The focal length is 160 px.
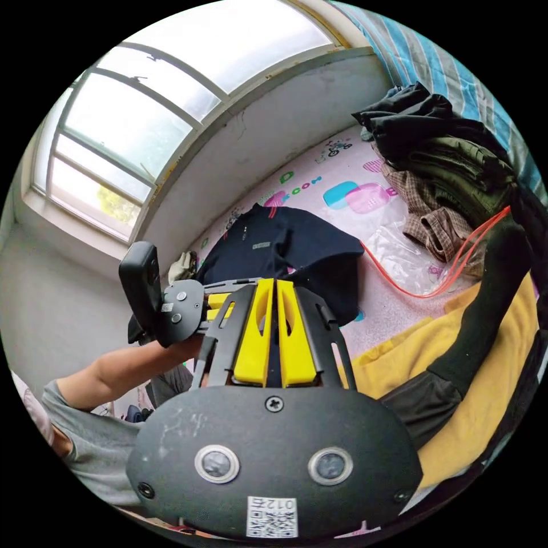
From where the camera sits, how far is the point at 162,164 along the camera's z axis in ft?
2.87

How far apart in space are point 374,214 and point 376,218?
19 millimetres

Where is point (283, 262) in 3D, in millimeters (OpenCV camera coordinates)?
(30, -59, 570)

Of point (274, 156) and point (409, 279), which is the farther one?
point (274, 156)

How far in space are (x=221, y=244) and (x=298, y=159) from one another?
28.48 inches

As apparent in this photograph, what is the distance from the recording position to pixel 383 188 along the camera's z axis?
443 mm

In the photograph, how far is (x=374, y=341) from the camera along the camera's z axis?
328mm

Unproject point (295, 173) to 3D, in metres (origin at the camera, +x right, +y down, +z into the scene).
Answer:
(0.115, -0.598, 0.790)

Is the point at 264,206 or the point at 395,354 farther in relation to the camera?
the point at 264,206

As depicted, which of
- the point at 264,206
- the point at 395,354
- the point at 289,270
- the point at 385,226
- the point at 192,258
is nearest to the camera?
the point at 395,354

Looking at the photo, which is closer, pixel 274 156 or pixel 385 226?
pixel 385 226

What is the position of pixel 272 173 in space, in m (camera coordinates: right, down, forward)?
(-0.017, -0.711, 0.952)

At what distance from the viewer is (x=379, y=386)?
0.24 meters

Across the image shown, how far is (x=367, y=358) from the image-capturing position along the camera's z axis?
0.31m

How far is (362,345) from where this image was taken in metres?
0.34

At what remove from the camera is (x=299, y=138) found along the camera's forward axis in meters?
0.76

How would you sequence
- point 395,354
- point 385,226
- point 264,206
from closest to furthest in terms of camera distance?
point 395,354 < point 385,226 < point 264,206

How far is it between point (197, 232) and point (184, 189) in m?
0.42

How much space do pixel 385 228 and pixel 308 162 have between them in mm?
640

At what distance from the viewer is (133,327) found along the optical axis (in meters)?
0.84

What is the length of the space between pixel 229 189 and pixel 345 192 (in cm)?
81.0

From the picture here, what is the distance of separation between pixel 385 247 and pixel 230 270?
66.1 centimetres

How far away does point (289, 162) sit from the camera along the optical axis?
0.88 m
